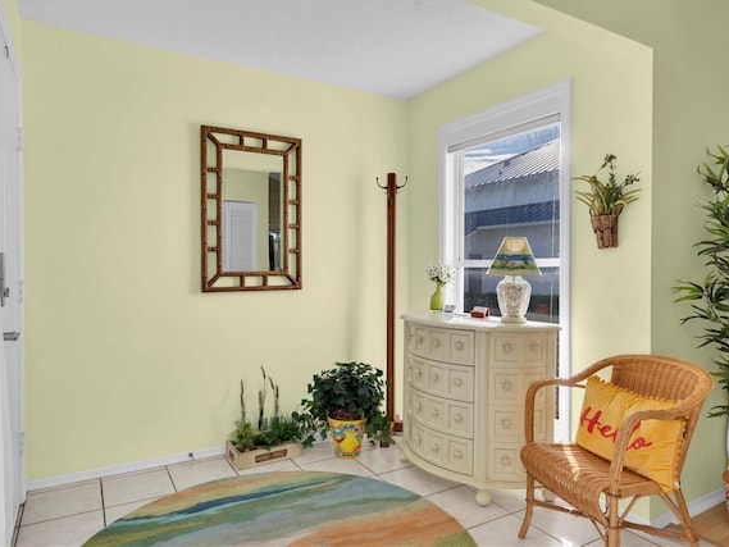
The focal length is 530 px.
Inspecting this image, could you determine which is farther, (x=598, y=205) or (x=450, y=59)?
(x=450, y=59)

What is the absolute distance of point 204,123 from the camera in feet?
10.9

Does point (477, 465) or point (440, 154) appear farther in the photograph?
point (440, 154)

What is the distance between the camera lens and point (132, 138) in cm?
311

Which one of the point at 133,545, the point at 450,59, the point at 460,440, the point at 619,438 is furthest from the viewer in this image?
the point at 450,59

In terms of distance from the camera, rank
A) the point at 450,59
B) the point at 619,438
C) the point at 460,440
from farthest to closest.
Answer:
the point at 450,59 > the point at 460,440 > the point at 619,438

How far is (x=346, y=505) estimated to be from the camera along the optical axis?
272cm

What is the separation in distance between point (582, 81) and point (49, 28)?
114 inches

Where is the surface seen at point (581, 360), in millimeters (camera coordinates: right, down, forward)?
(1159, 467, 2817)

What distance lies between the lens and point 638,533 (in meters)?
2.42

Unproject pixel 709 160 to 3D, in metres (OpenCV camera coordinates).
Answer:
(1.73, -0.57, 2.65)

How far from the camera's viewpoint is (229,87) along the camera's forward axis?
3.39m

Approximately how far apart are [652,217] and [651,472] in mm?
1128

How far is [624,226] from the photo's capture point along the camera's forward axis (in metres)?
2.56

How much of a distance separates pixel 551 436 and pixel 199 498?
6.17 ft

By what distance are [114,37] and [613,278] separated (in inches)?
120

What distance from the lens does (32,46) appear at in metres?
2.84

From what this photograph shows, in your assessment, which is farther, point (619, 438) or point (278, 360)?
point (278, 360)

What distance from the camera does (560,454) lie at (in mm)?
2265

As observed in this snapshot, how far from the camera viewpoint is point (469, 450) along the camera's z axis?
2734 millimetres

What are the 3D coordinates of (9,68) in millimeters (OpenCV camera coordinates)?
(-1668, -963, 2463)

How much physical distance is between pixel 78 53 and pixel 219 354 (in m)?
1.94

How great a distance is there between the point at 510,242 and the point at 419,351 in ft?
2.62
